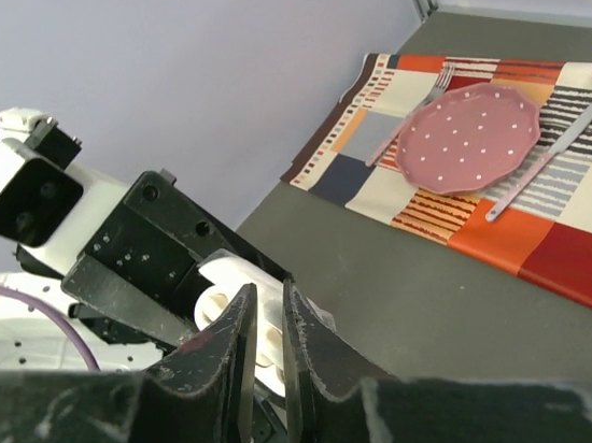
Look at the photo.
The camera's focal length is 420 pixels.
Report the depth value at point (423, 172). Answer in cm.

62.8 cm

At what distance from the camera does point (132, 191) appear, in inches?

8.2 in

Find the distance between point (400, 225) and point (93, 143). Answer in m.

0.486 m

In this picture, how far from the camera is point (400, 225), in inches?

23.8 in

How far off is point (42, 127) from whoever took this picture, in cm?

20.0 cm

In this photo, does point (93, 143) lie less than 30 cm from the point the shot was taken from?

No

